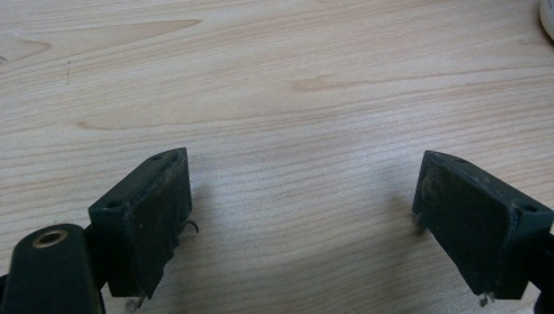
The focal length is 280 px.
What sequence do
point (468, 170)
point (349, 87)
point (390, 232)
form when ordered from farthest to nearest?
point (349, 87) → point (390, 232) → point (468, 170)

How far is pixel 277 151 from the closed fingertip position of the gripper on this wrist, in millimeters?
13

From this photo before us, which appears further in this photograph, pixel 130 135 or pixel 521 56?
pixel 521 56

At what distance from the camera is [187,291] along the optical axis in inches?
3.58

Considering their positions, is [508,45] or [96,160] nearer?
[96,160]

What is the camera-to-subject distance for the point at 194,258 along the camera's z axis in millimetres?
95

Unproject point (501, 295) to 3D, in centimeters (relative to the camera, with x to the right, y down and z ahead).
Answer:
(5.1, 3.1, 6.3)

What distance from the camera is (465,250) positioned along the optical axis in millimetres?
70

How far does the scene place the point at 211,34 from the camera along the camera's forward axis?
0.469 feet

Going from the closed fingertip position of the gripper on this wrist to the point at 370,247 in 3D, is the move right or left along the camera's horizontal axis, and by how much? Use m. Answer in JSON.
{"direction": "right", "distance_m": 0.022}

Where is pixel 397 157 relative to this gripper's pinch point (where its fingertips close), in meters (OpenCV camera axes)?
(0.038, -0.006, 0.001)

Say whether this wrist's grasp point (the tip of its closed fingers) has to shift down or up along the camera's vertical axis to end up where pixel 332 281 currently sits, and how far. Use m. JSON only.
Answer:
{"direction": "down", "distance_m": 0.035}

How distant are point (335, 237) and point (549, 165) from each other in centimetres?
9.3

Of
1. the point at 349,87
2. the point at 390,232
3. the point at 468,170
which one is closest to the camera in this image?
the point at 468,170

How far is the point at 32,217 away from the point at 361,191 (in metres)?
0.120

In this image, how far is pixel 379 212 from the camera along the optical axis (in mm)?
103

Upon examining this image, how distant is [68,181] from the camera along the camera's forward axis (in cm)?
10.7

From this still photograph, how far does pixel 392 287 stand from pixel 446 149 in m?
0.060

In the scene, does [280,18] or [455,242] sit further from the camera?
[280,18]

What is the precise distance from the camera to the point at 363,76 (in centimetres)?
13.2

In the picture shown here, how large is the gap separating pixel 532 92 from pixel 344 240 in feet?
0.379

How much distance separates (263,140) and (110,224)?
69 mm

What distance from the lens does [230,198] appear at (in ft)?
0.345

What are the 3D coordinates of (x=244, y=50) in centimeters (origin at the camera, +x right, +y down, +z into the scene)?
(-1.5, -5.2, 13.8)

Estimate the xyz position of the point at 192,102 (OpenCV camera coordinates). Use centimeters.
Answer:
(-3.6, -2.4, 12.4)

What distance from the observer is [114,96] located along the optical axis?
125 mm

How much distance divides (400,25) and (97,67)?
15.3cm
